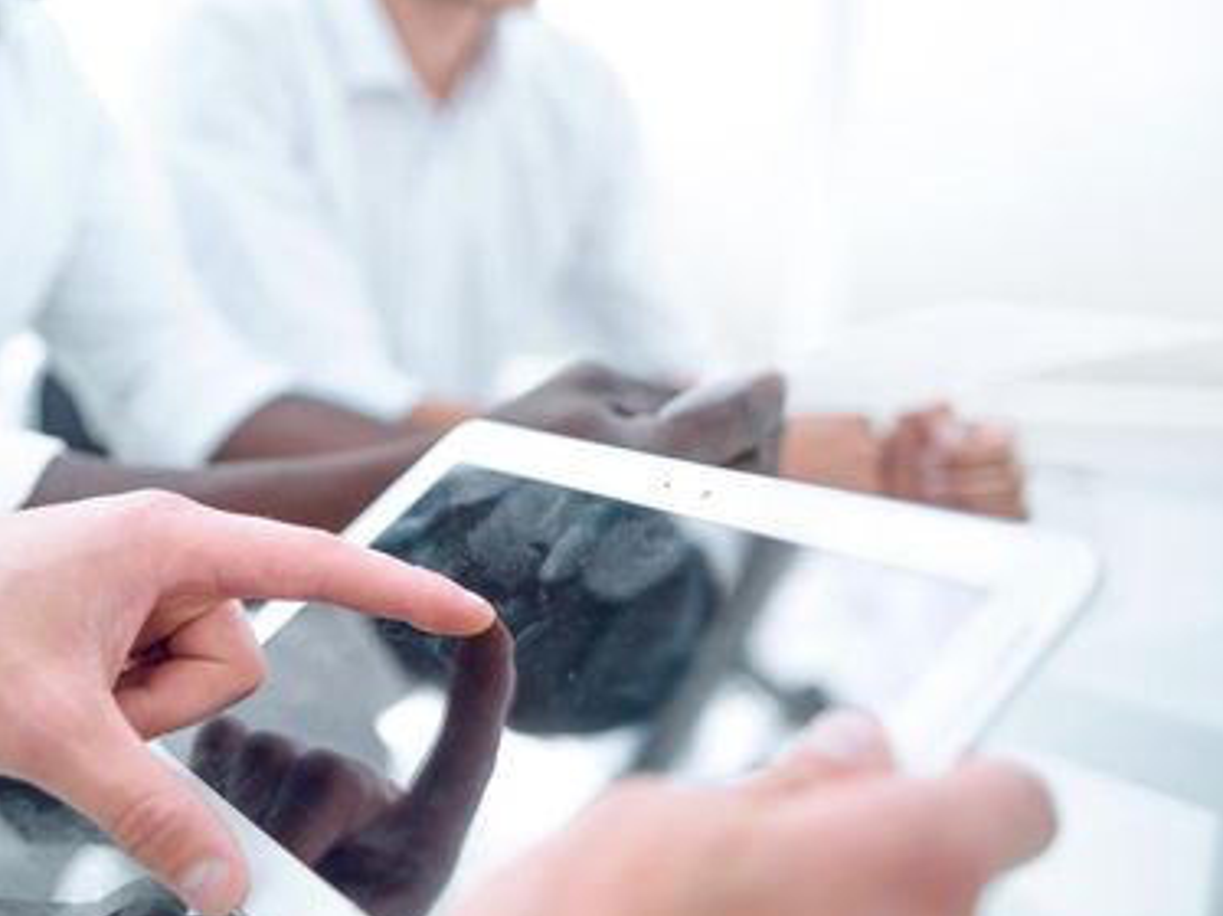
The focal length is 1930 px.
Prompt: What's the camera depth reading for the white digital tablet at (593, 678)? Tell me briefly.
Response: It's roughly 19.0 inches from the lens.

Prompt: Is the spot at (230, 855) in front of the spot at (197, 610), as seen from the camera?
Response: yes

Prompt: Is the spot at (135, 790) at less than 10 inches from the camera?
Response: no

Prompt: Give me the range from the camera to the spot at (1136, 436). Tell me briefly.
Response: It's 27.5 inches away.

